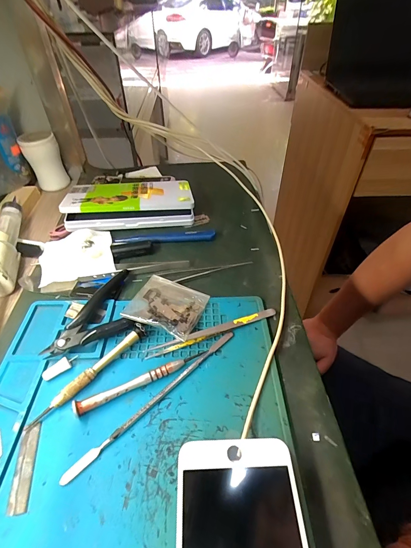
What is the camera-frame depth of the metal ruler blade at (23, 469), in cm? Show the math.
Edges: (32, 427), (15, 516)
True span across the view ≈ 6.5 cm
Apparent span = √((32 − 15)² + (516 − 427)²) = 91 px
Focal length ≈ 290 px
Distance from the camera = focal length × true span / apparent span = 290 × 6.5 / 91 = 20.7 cm
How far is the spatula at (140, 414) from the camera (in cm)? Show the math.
Edges: (60, 484), (230, 332)
True span across the view ≈ 19.0 cm
Apparent span = √((230 − 60)² + (484 − 332)²) = 228 px
Distance from the camera = focal length × true span / apparent span = 290 × 19.0 / 228 = 24.2 cm
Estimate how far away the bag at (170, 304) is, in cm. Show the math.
Edges: (136, 294), (199, 320)
True span across the view ≈ 7.0 cm
Apparent span = √((199 − 136)² + (320 − 294)²) = 68 px
Distance from the camera = focal length × true span / apparent span = 290 × 7.0 / 68 = 29.9 cm
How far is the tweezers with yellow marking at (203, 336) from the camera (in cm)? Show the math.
Edges: (146, 355), (275, 310)
True span across the view ≈ 13.2 cm
Apparent span = √((275 − 146)² + (355 − 310)²) = 137 px
Distance from the camera = focal length × true span / apparent span = 290 × 13.2 / 137 = 27.9 cm
